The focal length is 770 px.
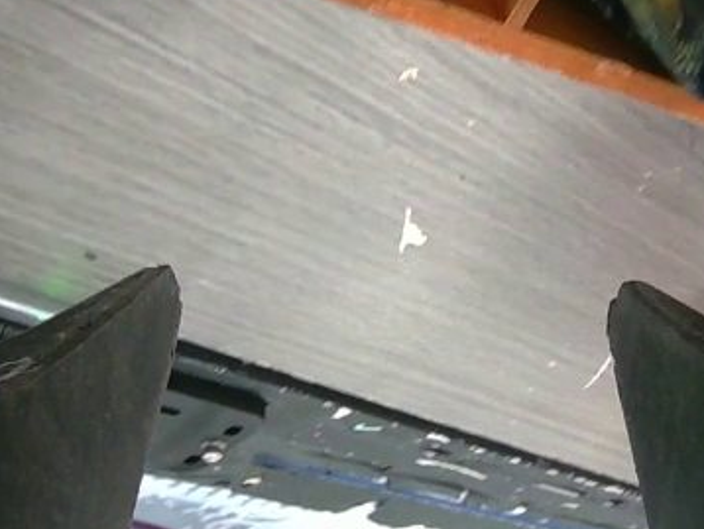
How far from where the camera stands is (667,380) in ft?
0.388

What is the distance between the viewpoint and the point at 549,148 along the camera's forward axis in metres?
0.228

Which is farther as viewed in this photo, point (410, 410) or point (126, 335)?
point (410, 410)

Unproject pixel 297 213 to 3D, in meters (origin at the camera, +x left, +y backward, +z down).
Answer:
(0.017, -0.248, -0.017)

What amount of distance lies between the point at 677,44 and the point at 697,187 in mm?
132

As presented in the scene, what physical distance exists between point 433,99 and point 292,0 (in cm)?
5.0

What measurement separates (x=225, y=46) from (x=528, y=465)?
1.011 feet

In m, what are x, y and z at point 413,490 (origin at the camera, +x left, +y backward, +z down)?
(-0.035, -0.440, 0.126)

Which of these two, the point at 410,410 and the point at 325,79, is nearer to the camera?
the point at 325,79

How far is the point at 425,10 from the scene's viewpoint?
0.432 feet

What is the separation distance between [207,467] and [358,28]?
259 mm

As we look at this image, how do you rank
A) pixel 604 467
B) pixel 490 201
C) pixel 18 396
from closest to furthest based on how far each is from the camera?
pixel 18 396
pixel 490 201
pixel 604 467

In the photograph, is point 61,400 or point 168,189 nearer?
point 61,400

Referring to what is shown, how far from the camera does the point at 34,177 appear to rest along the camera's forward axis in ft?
0.759

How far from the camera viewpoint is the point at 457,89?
0.682 ft

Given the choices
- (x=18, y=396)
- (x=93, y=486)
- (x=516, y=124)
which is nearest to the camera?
(x=18, y=396)

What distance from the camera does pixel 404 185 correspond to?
24.0cm

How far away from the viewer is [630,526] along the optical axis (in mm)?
513

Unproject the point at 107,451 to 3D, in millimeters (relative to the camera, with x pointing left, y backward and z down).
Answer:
(36, -120, 28)

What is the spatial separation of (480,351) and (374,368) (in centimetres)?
4.5

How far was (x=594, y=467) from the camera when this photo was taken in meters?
0.432

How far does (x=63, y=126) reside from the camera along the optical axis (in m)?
0.216

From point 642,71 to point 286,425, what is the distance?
0.265 m
